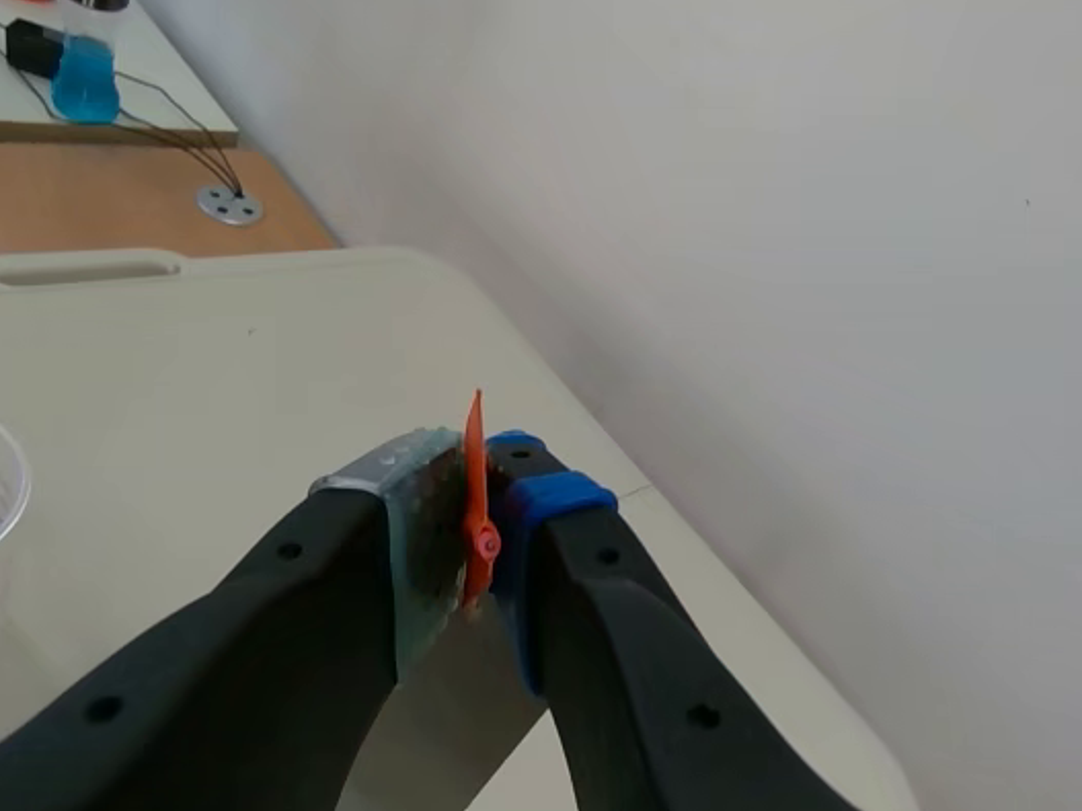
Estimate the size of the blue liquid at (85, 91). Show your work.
Real span ≈ 8.8 cm
Opposite edges: (85, 37), (85, 122)
Span in pixels = 122 - 37 = 85 px
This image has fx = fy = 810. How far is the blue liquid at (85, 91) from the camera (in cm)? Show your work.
Distance from the camera = focal length × real span / span in pixels = 810 × 8.8 / 85 = 83.9 cm
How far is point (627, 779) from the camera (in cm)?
6.8
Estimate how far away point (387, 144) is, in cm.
87.6
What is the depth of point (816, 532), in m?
0.65
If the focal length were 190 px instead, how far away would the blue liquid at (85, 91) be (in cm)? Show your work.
Distance from the camera = focal length × real span / span in pixels = 190 × 8.8 / 85 = 19.7 cm
